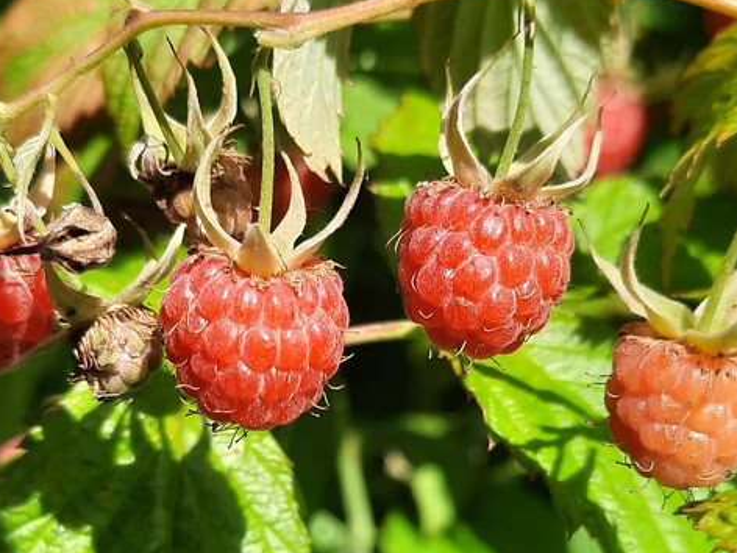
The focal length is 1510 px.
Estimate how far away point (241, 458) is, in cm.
17.0
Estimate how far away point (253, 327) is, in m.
0.133
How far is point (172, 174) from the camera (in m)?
0.143
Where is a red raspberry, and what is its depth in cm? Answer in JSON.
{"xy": [253, 338], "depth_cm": 13.3}
